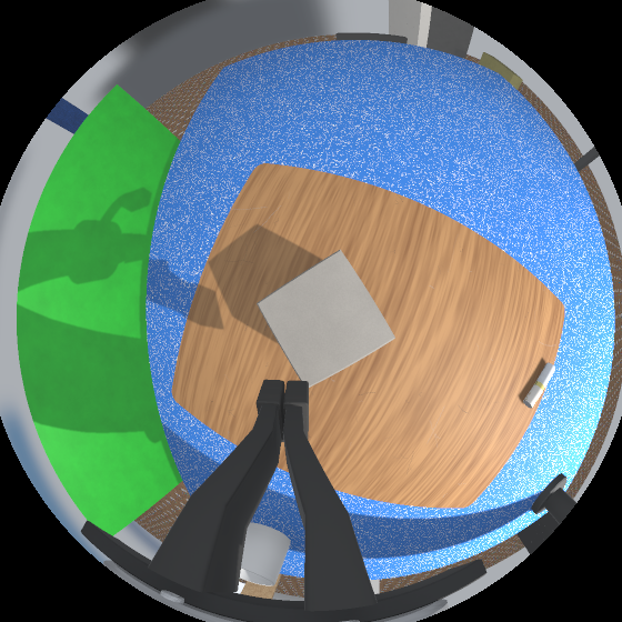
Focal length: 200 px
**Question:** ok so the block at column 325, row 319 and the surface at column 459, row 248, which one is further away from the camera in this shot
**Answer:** the surface at column 459, row 248

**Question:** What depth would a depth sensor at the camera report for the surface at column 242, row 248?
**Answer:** 165 millimeters

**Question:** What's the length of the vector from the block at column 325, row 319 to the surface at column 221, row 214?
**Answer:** 155 millimeters

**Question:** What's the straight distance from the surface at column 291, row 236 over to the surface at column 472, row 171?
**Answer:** 204 millimeters

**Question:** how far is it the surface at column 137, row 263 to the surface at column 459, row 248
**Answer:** 653 millimeters

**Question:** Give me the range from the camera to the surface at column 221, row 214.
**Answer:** 172 millimeters

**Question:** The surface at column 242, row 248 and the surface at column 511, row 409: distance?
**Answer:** 304 millimeters

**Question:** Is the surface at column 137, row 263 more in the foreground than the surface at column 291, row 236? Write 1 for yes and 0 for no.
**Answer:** 0

